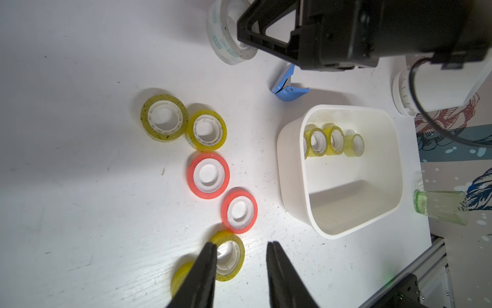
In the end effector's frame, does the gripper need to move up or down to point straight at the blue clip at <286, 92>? up
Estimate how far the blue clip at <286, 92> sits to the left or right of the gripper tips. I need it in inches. 2.5in to the right
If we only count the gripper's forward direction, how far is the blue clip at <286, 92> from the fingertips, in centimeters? roughly 20.9cm
